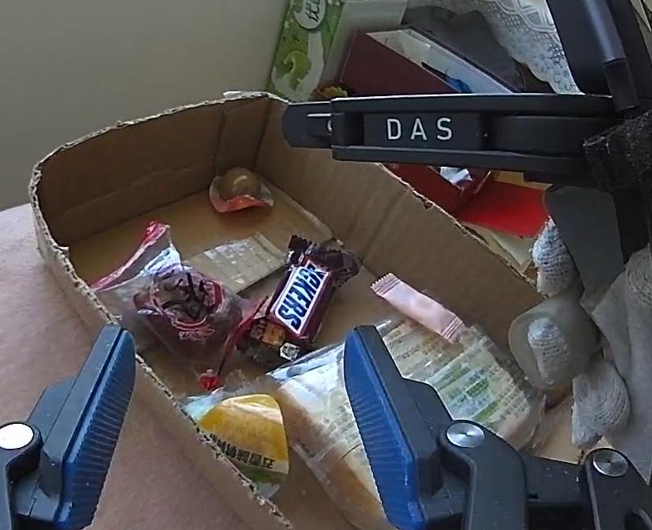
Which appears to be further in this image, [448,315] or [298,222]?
[298,222]

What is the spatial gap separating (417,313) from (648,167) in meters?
0.151

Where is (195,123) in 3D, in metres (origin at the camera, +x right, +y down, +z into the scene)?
(-0.074, -0.081, 0.277)

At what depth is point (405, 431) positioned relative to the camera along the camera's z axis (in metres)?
0.085

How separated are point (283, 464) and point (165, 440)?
5.7 centimetres

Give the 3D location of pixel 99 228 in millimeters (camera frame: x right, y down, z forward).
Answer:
(-125, -19, 264)

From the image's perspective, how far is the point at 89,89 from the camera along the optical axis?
2.128ft

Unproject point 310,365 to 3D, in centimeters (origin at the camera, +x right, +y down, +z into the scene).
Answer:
(-0.6, 4.1, 20.9)

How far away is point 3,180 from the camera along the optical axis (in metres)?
0.640

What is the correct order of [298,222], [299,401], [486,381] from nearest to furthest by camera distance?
1. [299,401]
2. [486,381]
3. [298,222]

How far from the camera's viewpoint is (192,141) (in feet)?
0.929

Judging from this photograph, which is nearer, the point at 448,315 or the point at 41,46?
the point at 448,315

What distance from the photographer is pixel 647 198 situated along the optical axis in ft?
0.362

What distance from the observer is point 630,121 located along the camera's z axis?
102 mm

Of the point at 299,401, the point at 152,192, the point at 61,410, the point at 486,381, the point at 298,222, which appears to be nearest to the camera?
the point at 61,410

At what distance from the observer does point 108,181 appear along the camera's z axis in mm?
251

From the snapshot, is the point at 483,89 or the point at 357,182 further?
the point at 483,89

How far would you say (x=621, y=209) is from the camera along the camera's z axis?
0.435 ft

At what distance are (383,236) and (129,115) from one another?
60.1 centimetres

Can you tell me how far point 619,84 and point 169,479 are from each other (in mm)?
211

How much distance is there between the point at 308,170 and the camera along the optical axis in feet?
1.028

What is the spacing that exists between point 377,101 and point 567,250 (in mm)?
81

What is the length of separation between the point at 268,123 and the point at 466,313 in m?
0.169
